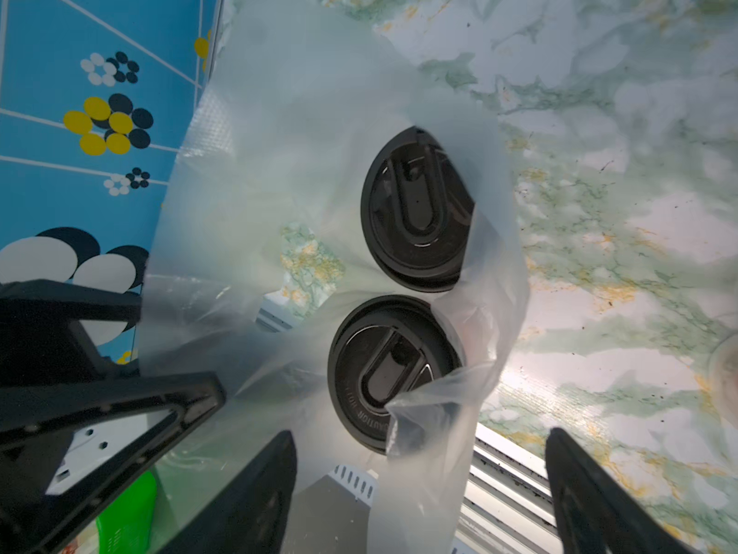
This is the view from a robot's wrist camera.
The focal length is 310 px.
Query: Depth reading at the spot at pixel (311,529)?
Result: The spot at pixel (311,529) has a depth from the camera of 44.6 centimetres.
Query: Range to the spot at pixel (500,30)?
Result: The camera is separated from the spot at pixel (500,30) by 29.0 centimetres.
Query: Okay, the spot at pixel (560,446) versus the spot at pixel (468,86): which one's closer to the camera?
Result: Out of the spot at pixel (560,446) and the spot at pixel (468,86), closest to the camera is the spot at pixel (560,446).
